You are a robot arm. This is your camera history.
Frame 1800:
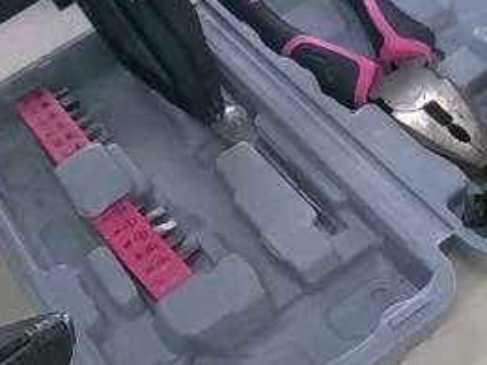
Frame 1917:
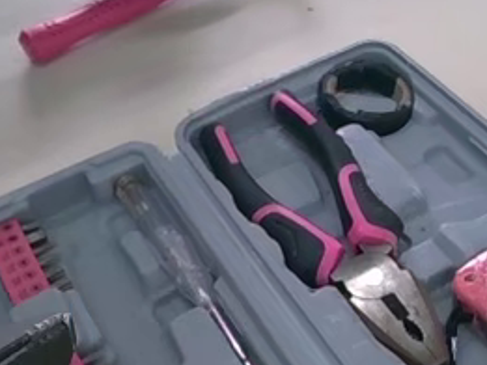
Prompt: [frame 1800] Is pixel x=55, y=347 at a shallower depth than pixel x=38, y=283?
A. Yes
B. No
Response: A

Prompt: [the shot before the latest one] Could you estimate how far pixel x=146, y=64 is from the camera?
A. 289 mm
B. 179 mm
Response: A

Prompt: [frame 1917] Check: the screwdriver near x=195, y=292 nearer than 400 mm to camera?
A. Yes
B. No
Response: A

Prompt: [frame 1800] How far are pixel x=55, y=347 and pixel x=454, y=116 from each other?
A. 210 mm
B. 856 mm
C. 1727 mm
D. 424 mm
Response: A

